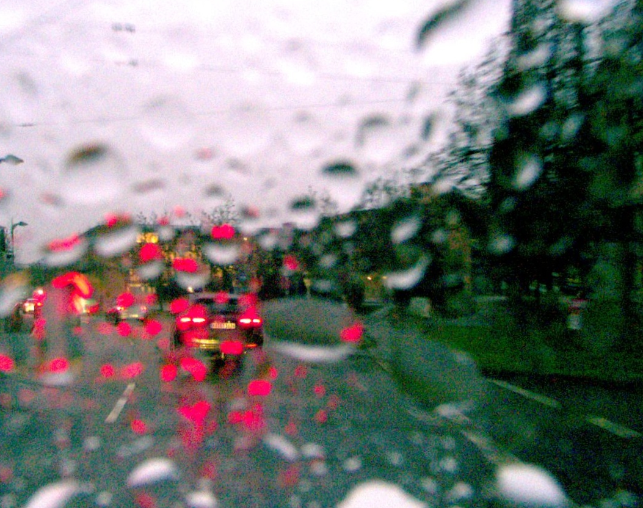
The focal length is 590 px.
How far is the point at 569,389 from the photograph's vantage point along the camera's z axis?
9303 millimetres

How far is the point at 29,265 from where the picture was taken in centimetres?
1834

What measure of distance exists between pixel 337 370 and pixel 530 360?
3801 millimetres

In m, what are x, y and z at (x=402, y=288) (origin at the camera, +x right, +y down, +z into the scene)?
(5.06, 2.29, 39.77)

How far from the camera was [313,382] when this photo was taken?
33.1 ft

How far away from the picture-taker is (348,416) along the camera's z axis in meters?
6.92

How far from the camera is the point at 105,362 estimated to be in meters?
12.8

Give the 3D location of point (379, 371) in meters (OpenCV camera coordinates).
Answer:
(1.06, 2.29, 11.67)

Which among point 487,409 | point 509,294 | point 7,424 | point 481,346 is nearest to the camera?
point 487,409

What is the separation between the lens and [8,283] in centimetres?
1804

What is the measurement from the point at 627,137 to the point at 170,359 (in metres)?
11.0

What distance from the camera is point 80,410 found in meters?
7.36

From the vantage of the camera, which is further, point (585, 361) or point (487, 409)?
point (585, 361)

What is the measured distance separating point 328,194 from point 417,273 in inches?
392

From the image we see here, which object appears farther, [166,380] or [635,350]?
[635,350]

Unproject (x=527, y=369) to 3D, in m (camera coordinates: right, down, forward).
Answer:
(3.67, 2.09, 11.15)

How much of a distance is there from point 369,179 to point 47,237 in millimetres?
24013

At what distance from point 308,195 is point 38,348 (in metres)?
12.8

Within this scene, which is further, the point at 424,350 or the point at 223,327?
the point at 424,350

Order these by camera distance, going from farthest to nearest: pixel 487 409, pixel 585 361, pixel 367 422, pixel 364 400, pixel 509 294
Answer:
pixel 509 294
pixel 585 361
pixel 364 400
pixel 487 409
pixel 367 422

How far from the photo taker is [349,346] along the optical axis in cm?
1733

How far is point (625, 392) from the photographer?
9.26 meters

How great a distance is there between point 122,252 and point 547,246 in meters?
45.3
